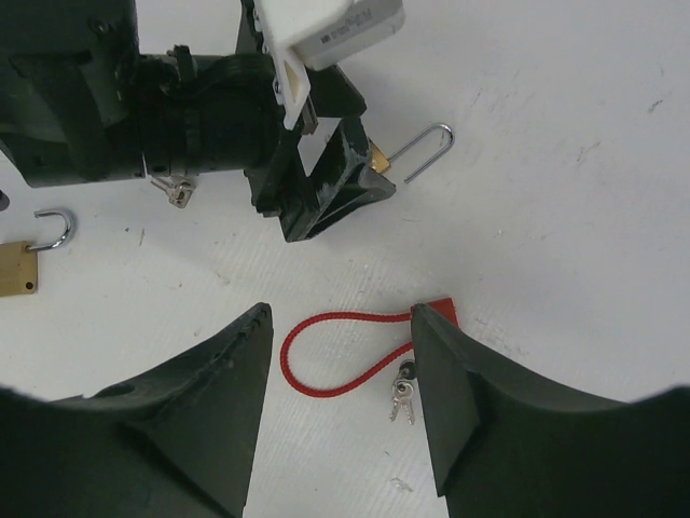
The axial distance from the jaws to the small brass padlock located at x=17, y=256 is 15.5 centimetres.
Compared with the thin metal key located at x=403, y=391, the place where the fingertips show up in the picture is higher.
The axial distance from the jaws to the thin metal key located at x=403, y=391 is 4.3 centimetres.
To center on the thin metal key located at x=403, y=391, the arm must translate right.
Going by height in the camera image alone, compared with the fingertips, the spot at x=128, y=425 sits lower.
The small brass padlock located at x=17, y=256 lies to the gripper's left.
